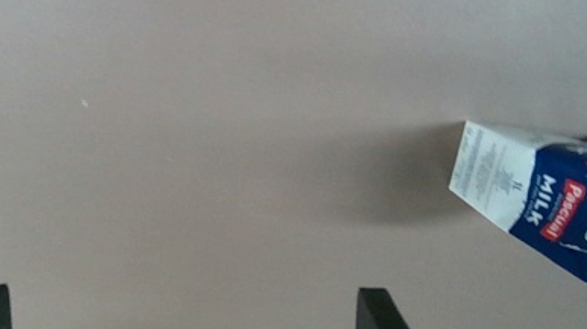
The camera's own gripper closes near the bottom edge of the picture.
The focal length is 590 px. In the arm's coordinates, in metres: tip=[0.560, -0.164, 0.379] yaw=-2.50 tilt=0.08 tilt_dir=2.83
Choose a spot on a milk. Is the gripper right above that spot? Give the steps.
Milk: pixel (575, 214)
Going straight down, the gripper lands at: (191, 106)
Error right in the picture ≈ 0.270 m
Error up in the picture ≈ -0.060 m
Picture right, in the arm's axes = (cos(yaw), sin(yaw)) = (cos(-2.50), sin(-2.50)) = (-0.801, -0.598)
Picture up, in the arm's axes = (-sin(yaw), cos(yaw)) = (0.598, -0.801)
Move = error right × picture right + error up × picture up = 0.270 × (-0.801, -0.598) + (-0.060) × (0.598, -0.801) = (-0.252, -0.113) m
Target = tip + move = (0.560, -0.164) + (-0.252, -0.113) = (0.308, -0.277) m
Length of the move = √((-0.252)² + (-0.113)²) = 0.276 m
Lined up (within 0.02 m)? 0.276 ≥ 0.02, so no
